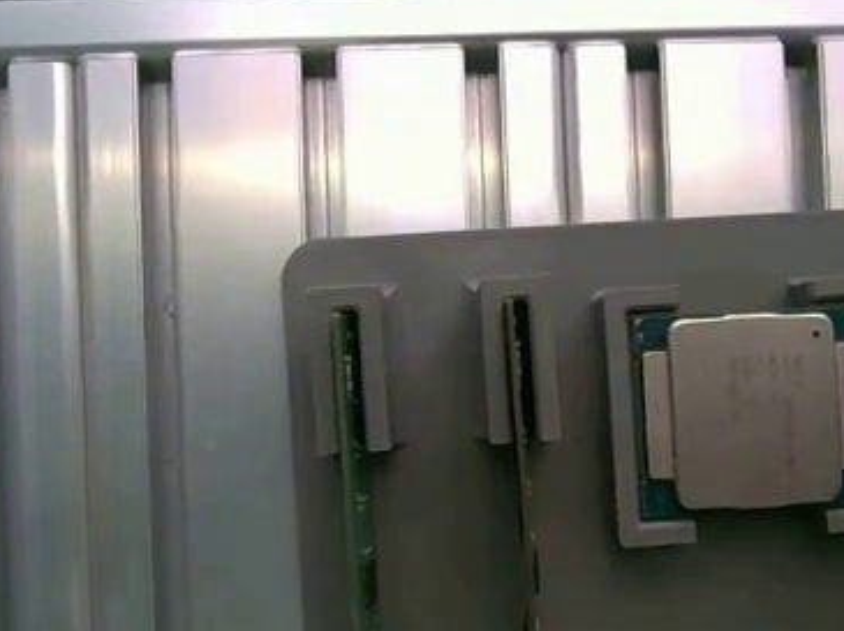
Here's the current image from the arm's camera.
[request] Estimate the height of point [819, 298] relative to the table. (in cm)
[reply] 1.8
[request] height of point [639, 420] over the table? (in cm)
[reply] 1.8
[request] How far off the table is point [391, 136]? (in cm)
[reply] 0.0
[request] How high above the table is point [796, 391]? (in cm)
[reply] 2.2
